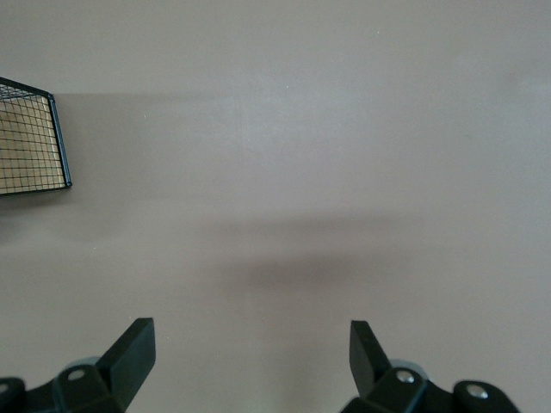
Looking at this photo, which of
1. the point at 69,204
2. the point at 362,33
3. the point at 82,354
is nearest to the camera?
the point at 362,33

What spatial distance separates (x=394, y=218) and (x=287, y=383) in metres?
0.359

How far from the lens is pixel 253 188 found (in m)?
0.558

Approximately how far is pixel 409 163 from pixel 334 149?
0.413 feet

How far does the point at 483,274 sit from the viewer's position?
1.879 ft

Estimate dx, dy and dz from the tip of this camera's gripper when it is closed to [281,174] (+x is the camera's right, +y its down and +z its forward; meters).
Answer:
(0.018, -0.115, 0.389)

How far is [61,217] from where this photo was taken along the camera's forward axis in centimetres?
57.2

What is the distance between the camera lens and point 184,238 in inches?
22.58

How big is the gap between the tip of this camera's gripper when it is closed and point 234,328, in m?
0.466

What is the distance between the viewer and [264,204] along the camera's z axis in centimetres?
56.1

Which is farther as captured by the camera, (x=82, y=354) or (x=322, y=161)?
(x=82, y=354)

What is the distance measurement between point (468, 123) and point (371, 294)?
327 millimetres

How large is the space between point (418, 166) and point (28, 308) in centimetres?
73.1

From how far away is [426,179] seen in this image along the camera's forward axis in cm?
55.0

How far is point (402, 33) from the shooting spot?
0.517 meters

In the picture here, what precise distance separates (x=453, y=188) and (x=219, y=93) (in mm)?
414

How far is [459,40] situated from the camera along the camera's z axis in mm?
517

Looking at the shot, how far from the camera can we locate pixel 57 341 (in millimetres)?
608

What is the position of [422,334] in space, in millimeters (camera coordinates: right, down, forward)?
(259, 227, 592)

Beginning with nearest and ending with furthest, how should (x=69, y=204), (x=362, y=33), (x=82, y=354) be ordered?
(x=362, y=33) < (x=69, y=204) < (x=82, y=354)

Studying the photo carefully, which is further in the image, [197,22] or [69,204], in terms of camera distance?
[69,204]

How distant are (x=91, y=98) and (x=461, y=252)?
67.1 centimetres

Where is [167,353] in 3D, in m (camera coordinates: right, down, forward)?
(-0.202, 0.267, 0.608)

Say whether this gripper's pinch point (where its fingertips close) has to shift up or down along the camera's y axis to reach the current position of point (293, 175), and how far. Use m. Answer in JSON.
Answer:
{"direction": "up", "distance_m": 0.114}

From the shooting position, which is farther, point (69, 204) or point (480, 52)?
point (69, 204)

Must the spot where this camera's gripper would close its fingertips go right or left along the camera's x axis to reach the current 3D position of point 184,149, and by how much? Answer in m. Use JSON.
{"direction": "left", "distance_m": 0.143}

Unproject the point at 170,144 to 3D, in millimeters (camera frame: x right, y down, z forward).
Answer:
(-178, -105, 550)
